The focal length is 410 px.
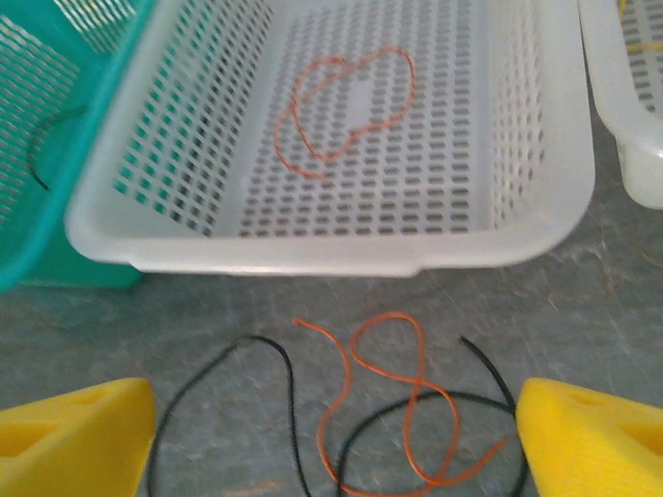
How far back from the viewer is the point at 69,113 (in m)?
0.463

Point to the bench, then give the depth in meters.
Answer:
(580, 299), 0.224 meters

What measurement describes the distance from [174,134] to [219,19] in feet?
0.393

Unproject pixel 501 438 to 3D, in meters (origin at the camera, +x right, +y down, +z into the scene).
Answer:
(0.087, 0.101, 0.210)

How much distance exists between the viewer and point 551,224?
141 millimetres

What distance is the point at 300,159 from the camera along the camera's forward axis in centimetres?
32.1

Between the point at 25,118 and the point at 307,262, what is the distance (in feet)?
1.433

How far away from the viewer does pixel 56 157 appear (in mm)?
440

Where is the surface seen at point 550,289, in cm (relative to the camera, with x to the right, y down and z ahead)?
(12.4, 2.5, 23.1)

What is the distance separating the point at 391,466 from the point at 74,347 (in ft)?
0.891

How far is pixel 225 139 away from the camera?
0.327 meters

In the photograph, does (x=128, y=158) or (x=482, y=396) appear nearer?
(x=482, y=396)

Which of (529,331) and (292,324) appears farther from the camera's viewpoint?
(292,324)

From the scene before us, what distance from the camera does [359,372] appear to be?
248mm

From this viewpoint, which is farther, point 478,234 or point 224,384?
point 224,384

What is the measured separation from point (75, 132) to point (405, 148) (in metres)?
0.379

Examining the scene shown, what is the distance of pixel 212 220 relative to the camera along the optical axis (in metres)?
0.310

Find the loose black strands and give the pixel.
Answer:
(251, 341)

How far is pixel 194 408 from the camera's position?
274 mm
